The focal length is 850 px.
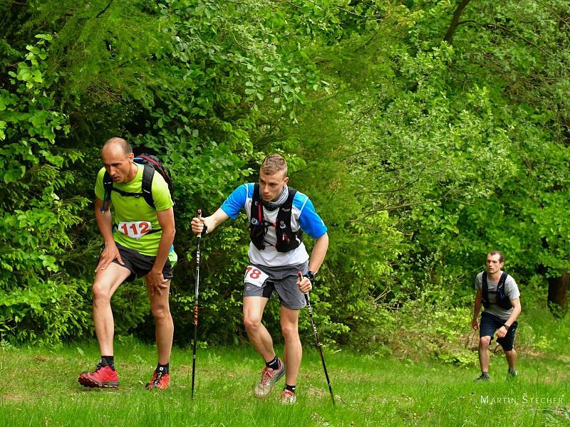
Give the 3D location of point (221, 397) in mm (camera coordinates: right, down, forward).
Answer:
(-575, 1660, 7629)

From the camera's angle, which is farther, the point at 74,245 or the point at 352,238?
the point at 352,238

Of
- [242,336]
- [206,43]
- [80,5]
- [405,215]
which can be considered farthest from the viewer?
[405,215]

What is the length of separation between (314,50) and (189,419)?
8.34m

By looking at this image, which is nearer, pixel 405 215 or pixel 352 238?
pixel 352 238

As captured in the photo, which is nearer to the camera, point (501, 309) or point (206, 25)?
point (206, 25)

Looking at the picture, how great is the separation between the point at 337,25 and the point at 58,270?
6712 millimetres

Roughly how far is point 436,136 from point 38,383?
40.9 feet

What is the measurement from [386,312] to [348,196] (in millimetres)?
3487

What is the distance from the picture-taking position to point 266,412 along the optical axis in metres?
6.49

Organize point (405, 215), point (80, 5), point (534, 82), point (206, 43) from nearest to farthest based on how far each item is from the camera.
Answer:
1. point (80, 5)
2. point (206, 43)
3. point (405, 215)
4. point (534, 82)

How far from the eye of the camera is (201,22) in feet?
34.1

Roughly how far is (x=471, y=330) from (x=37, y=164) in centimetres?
1167

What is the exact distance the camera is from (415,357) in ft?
56.7

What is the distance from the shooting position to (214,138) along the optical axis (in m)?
12.9

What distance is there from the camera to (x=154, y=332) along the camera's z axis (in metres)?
14.1

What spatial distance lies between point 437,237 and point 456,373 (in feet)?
24.8

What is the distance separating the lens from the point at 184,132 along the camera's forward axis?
40.4ft

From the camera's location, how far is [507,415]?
324 inches

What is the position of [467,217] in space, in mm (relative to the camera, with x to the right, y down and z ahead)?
(5381, 115, 24922)

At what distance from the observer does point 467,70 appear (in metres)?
24.6

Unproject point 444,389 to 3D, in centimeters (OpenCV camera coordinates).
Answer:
(192, 212, 1019)

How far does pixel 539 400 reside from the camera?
32.0 feet
